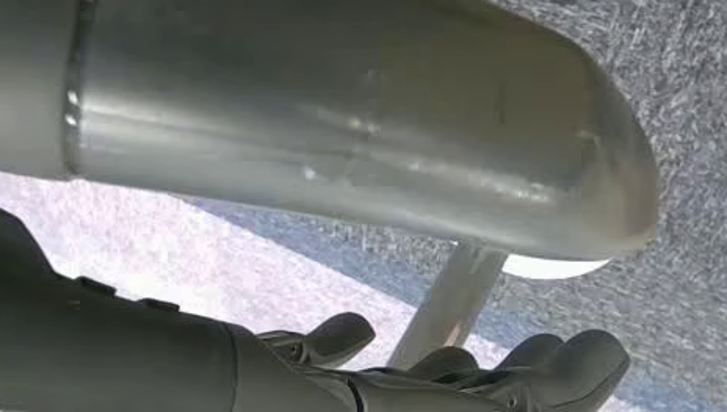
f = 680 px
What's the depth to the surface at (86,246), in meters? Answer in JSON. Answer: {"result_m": 1.687}
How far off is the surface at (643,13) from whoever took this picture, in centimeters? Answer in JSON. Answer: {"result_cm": 63.5}
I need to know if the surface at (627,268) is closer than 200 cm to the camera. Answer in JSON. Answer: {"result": true}
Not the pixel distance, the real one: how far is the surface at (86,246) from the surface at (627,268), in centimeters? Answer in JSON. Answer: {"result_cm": 129.8}
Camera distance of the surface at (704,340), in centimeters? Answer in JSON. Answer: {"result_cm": 86.9}
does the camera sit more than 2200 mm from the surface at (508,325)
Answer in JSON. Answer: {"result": false}
